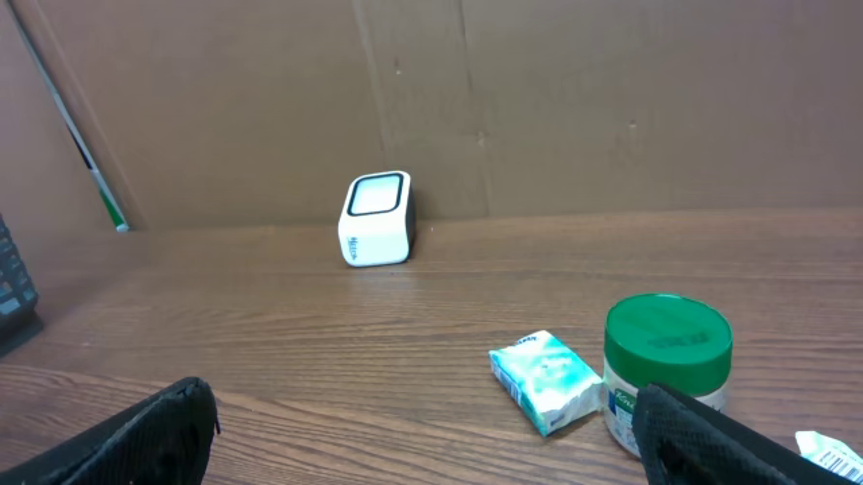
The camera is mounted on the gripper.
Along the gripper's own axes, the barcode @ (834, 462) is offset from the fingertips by 196 mm right, 114 mm down and 77 mm forward.
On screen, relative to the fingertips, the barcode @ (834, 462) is lower.
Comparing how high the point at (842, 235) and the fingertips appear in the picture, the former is higher.
